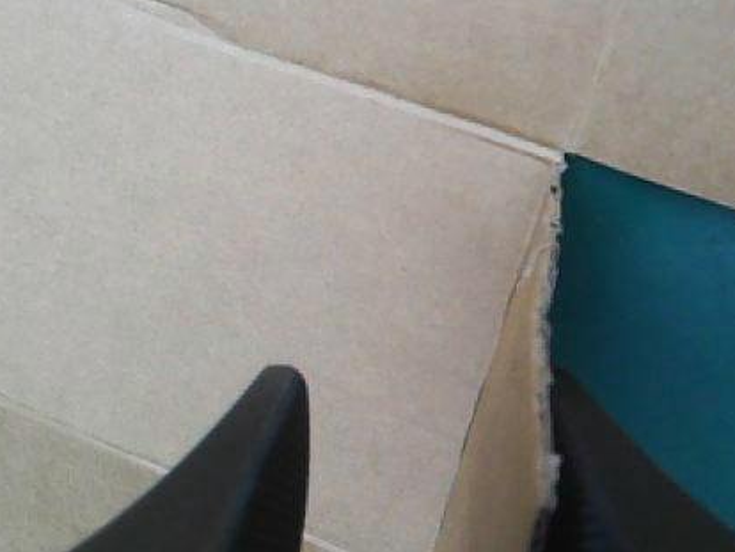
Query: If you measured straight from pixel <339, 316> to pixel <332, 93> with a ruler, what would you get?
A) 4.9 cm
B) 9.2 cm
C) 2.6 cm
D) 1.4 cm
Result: A) 4.9 cm
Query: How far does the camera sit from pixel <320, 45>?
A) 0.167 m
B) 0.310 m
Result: A) 0.167 m
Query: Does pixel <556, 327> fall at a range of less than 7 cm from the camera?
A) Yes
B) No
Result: B) No
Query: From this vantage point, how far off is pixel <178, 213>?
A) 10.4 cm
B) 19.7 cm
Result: B) 19.7 cm
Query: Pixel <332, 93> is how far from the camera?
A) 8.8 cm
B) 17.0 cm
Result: B) 17.0 cm
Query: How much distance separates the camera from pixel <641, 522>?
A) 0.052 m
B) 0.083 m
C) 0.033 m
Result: B) 0.083 m
